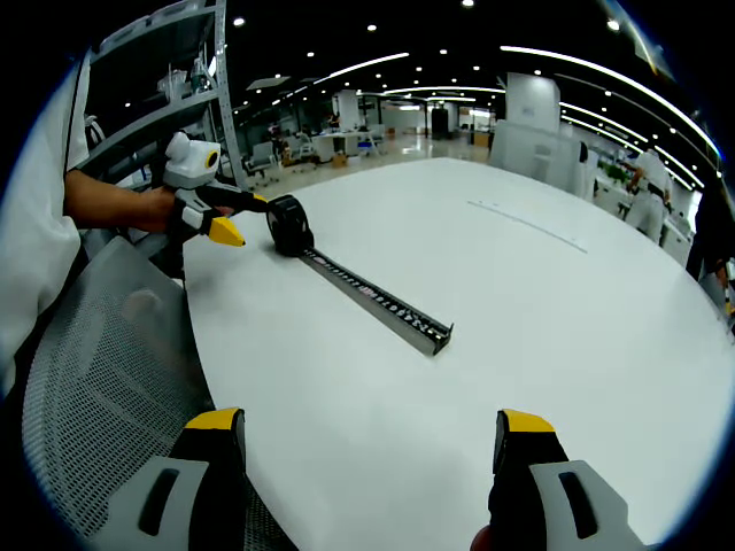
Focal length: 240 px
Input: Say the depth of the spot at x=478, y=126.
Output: 172.0 in
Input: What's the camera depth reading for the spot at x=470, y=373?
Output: 7.0 in
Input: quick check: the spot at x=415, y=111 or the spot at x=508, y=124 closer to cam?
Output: the spot at x=508, y=124
